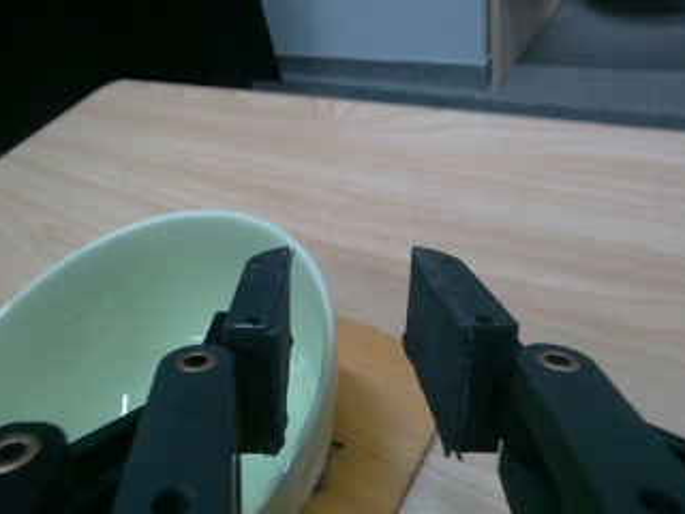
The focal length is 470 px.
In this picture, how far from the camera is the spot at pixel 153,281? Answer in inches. 6.8
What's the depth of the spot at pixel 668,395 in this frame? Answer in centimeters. 15.4
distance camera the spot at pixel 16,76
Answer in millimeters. 925
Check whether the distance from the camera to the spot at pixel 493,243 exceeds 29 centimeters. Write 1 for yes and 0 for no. 0
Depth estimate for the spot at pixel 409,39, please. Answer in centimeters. 142.4
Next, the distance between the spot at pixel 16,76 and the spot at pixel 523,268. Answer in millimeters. 1121
